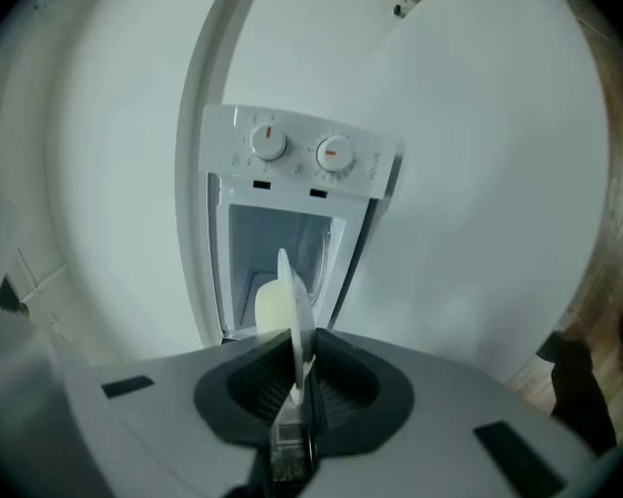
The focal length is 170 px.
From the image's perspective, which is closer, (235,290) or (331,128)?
(331,128)

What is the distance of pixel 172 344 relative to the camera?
46.51 inches

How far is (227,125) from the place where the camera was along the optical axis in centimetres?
14.5

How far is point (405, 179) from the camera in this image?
19.3 cm

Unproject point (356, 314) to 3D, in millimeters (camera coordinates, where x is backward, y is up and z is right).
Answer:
(-279, -115, 79)

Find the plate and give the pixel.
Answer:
(294, 312)

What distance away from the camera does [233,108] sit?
0.138 m

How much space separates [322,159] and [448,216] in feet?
0.459

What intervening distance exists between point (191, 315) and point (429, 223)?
58.02 inches

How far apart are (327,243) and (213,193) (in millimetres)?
212

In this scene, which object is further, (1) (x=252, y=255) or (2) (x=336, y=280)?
(1) (x=252, y=255)

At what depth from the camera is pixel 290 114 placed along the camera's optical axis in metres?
0.151

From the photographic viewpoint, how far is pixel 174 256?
2.781ft

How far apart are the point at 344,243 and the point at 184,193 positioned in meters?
0.982

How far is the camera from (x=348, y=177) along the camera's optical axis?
0.192m

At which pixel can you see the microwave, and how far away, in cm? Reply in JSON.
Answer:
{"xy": [284, 188], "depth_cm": 21.7}

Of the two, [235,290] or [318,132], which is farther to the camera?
[235,290]

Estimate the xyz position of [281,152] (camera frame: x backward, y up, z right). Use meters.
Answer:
(-0.162, 0.103, -0.032)

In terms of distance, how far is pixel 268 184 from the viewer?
0.212m

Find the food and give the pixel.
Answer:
(270,308)
